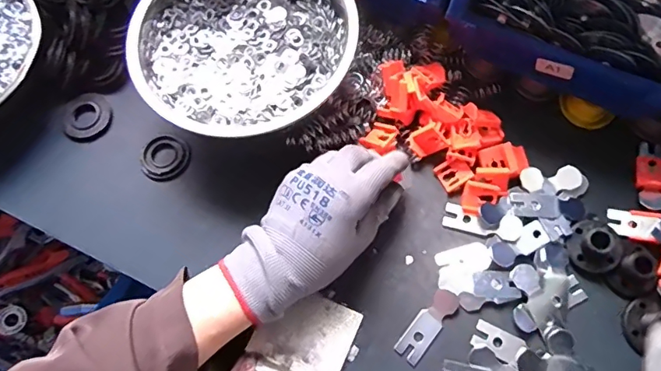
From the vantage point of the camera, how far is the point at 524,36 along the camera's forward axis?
0.363 m

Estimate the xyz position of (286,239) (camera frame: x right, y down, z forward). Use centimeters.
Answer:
(-3.0, 3.7, 33.7)

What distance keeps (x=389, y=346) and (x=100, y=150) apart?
0.316m

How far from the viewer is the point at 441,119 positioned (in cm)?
40.1

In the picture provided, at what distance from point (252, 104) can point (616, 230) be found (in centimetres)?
32.3

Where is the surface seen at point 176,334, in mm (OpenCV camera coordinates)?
(-101, 98, 330)

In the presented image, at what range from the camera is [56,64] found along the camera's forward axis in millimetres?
458

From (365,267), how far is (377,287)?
19 mm

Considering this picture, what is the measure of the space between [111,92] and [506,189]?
38.2 cm

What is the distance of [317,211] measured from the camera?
1.080 ft

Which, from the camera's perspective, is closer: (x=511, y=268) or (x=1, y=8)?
(x=511, y=268)

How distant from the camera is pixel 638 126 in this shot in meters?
0.392

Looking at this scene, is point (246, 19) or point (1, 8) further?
point (1, 8)

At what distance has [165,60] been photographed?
0.401m

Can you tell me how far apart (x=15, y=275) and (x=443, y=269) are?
852mm

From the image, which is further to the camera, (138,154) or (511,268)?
(138,154)

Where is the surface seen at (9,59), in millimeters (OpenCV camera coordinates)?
(-286, -115, 437)

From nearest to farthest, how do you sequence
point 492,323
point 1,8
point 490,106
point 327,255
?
point 327,255
point 492,323
point 490,106
point 1,8

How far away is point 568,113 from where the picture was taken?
1.332 ft

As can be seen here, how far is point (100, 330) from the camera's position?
0.353m

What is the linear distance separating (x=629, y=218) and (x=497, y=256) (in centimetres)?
12.0

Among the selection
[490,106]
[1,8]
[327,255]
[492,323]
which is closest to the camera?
[327,255]

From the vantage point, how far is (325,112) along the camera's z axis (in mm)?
426
